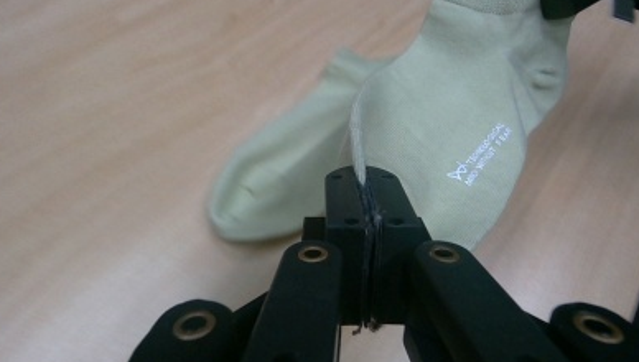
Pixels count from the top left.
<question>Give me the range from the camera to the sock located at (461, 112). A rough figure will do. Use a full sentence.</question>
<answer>The sock located at (461, 112) is at a depth of 0.16 metres.</answer>
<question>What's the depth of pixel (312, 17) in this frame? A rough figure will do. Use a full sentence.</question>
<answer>The range from the camera to pixel (312, 17) is 0.32 metres.</answer>
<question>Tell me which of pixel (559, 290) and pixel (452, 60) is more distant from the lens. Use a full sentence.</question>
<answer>Of the two, pixel (559, 290) and pixel (452, 60), the farther is pixel (559, 290).</answer>
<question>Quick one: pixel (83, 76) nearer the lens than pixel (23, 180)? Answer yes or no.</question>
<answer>No</answer>
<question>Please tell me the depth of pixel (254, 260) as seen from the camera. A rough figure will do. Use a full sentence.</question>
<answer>From the look of it, pixel (254, 260) is 0.20 metres from the camera.</answer>
